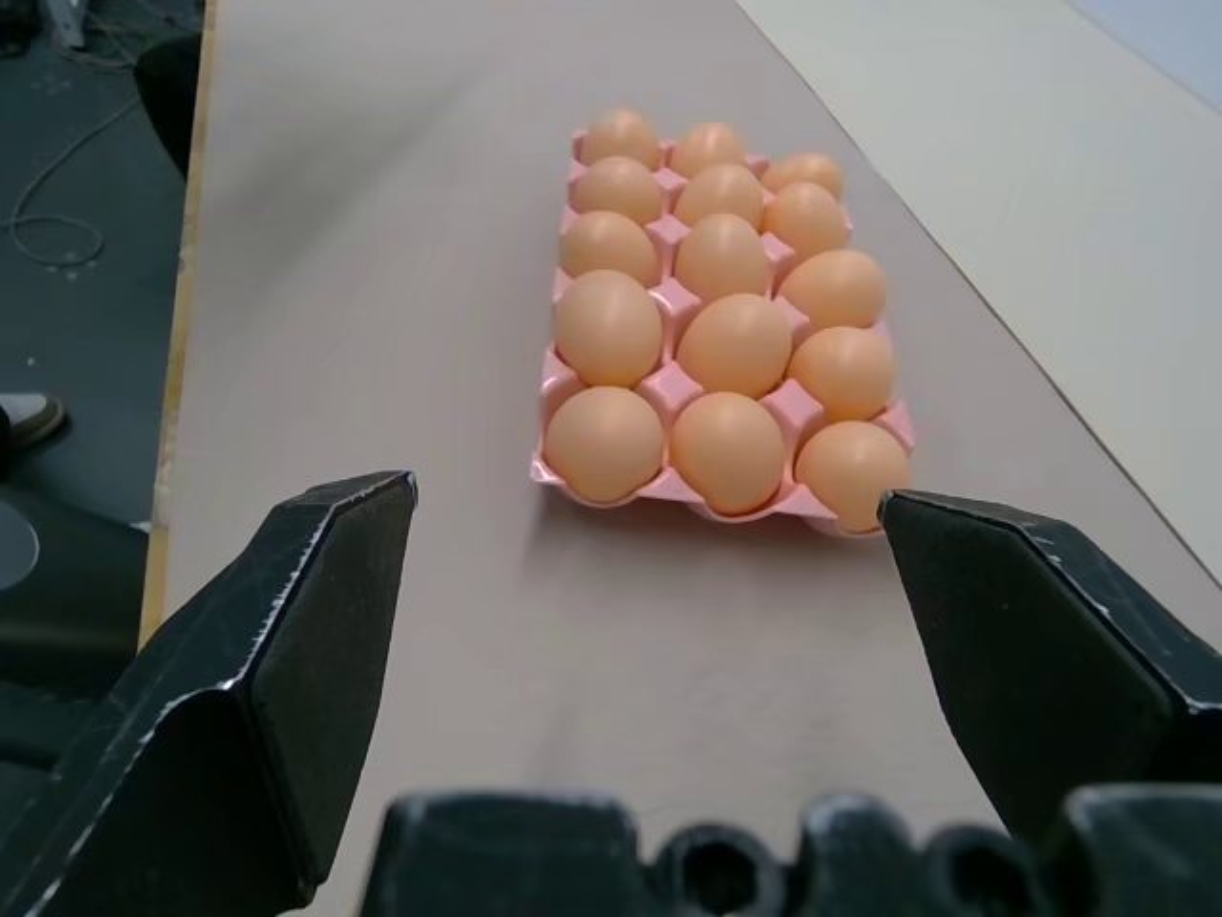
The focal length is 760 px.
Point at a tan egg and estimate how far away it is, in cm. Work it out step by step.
Location: (850, 463)
Opposite edges: (823, 503), (891, 436)
Apparent size = sqrt((891 - 823)^2 + (503 - 436)^2) = 95 px
True size: about 3.4 cm
Depth = focal length * true size / apparent size = 760 * 3.4 / 95 = 27.2 cm
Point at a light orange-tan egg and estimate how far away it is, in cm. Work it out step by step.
Location: (728, 447)
Opposite edges: (688, 408), (771, 492)
Apparent size = sqrt((771 - 688)^2 + (492 - 408)^2) = 118 px
True size: about 3.9 cm
Depth = focal length * true size / apparent size = 760 * 3.9 / 118 = 25.1 cm
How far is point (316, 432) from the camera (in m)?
0.277
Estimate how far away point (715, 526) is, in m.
0.276
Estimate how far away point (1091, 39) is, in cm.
68.8
